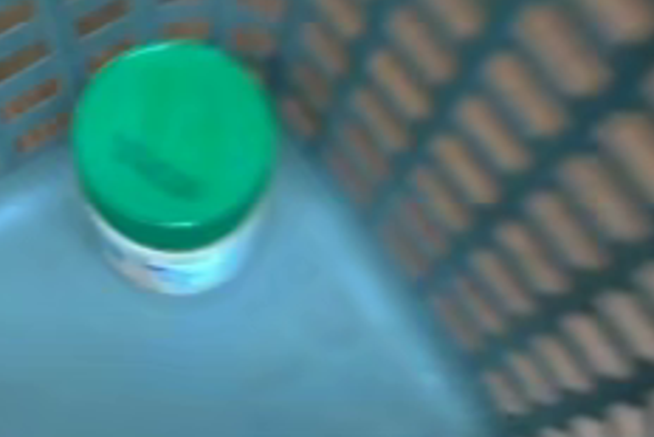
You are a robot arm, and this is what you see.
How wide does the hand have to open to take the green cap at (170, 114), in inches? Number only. 2.6
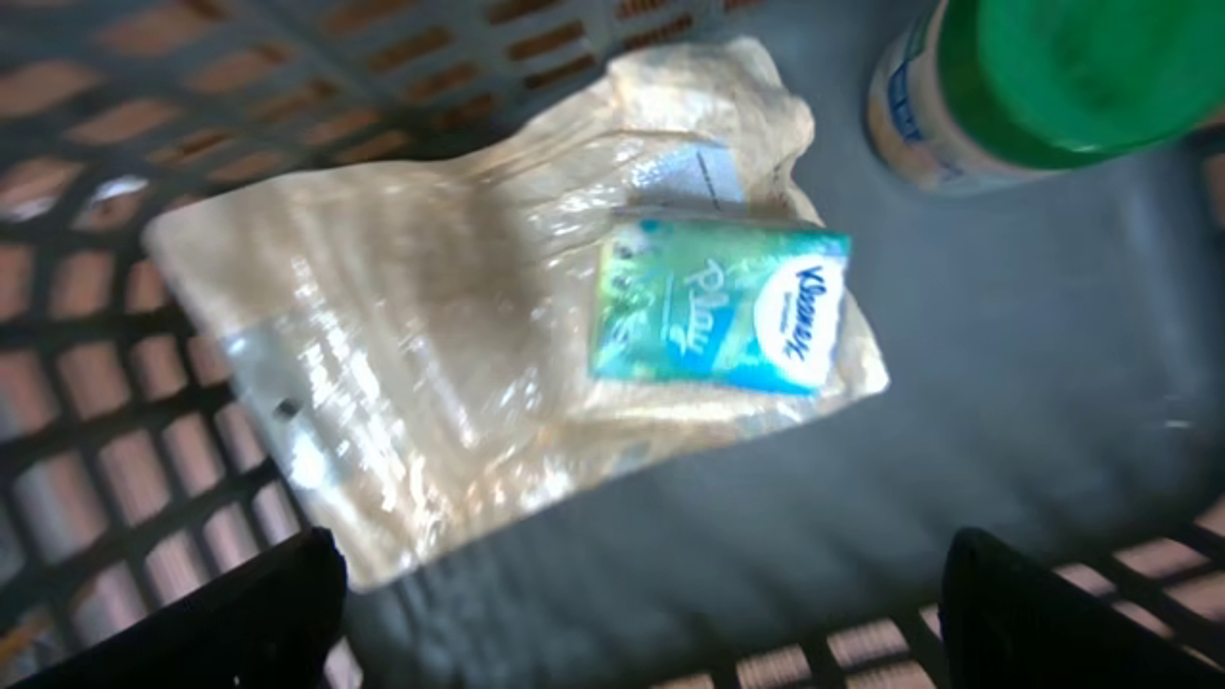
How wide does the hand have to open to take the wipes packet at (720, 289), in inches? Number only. 1.9
